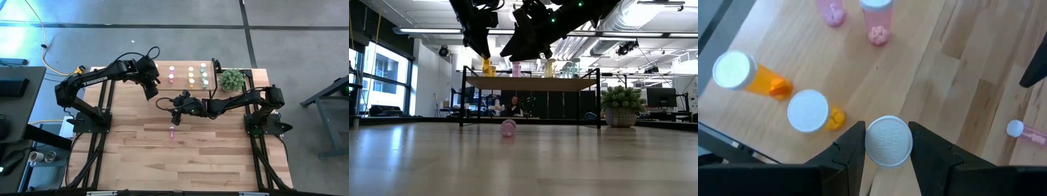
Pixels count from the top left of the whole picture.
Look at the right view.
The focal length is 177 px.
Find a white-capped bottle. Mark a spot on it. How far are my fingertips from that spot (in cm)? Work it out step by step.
Where the fingertips would meet: at (889, 130), depth: about 11.0 cm
White-capped bottle: at (888, 140), depth: about 9.3 cm
Ahead = object depth - fingertip depth = 9.3 - 11.0 = -1.7 cm
Right of the fingertips: about -0.2 cm
Down from the fingertips: about 0.2 cm
Straight-line distance = sqrt(ahead^2 + right^2 + down^2) = sqrt((-1.7)^2 + (-0.2)^2 + 0.2^2) = 1.7 cm
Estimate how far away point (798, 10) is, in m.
0.192
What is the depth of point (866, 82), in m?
0.172
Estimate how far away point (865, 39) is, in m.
0.181
